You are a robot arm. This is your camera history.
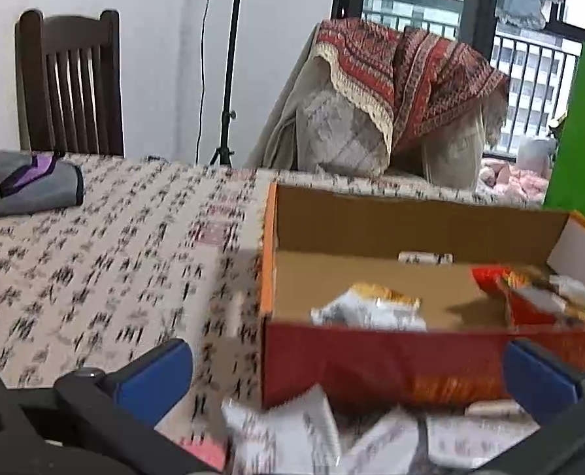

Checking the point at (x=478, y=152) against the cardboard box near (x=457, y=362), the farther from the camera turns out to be the point at (x=478, y=152).
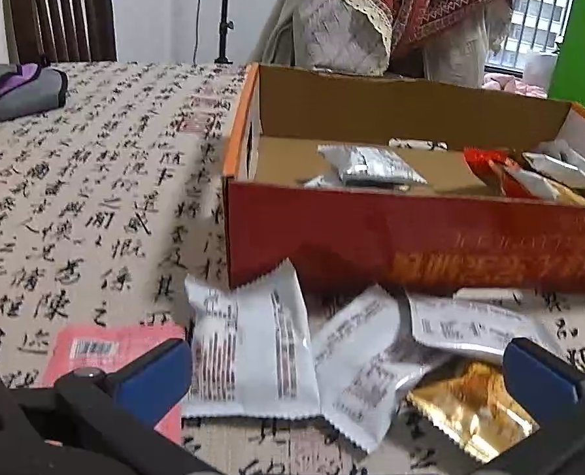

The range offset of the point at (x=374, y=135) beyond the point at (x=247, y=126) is 6 inches.
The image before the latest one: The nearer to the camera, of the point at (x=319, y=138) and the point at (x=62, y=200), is the point at (x=62, y=200).
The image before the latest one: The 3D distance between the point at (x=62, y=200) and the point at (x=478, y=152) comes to 44 inches.
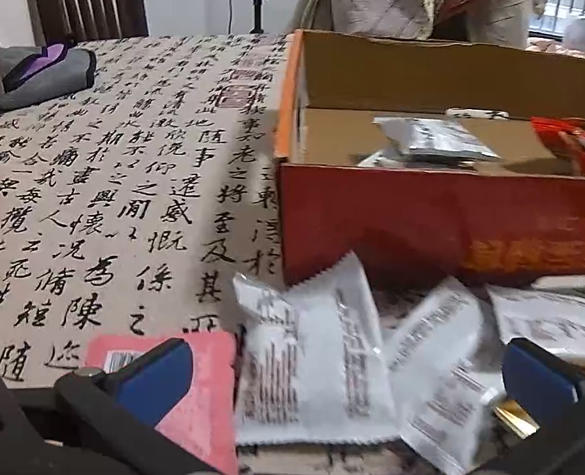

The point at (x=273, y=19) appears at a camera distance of 65 inches.
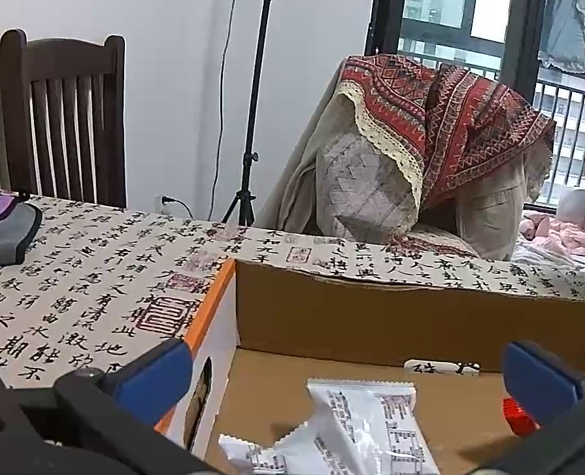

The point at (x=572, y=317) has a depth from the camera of 13 inches.
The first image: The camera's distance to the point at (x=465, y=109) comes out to 45 inches.
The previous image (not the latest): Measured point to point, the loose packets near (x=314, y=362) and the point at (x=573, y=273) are 6 inches apart.
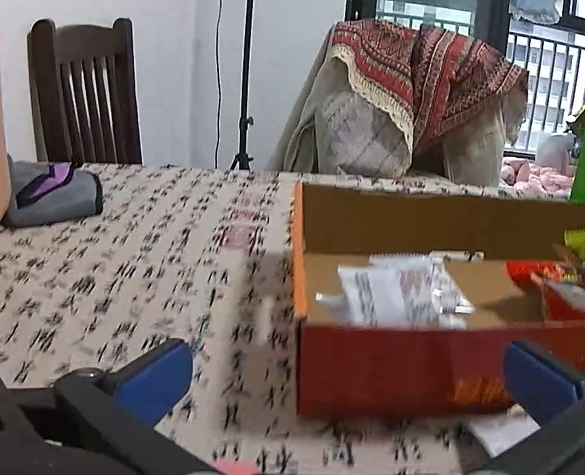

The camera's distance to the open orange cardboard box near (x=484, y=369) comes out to 10 inches.
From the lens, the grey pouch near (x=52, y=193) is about 22 inches away.
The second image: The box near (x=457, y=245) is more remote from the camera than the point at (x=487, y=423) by 3 inches.
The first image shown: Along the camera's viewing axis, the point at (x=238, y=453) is 9 inches out.
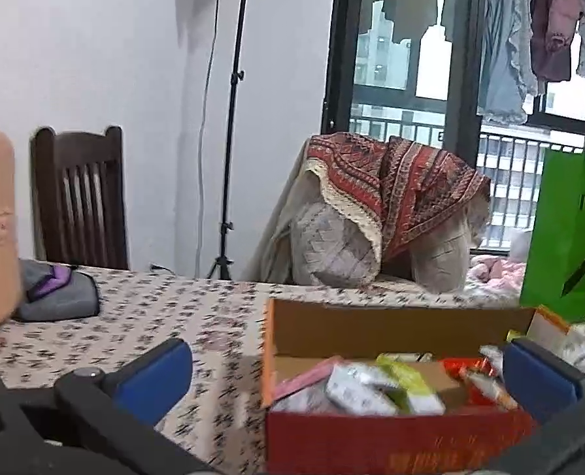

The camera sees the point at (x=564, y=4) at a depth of 92 inches.
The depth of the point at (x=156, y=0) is 57 inches.
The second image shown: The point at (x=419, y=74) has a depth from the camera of 49 inches.
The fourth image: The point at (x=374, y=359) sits 14 inches from the camera.
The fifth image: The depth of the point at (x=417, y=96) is 44 inches.
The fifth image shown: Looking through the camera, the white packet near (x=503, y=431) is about 9 inches away.
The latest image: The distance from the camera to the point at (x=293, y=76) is 75 inches.
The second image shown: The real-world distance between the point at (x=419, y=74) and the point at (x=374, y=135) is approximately 36 inches.
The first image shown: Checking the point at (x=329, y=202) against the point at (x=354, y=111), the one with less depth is the point at (x=329, y=202).
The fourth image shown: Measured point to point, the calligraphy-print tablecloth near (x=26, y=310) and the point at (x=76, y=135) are 26 inches apart.
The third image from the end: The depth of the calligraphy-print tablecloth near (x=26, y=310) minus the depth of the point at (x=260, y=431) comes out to 3 inches.
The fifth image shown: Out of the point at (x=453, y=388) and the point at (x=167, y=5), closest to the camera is the point at (x=453, y=388).
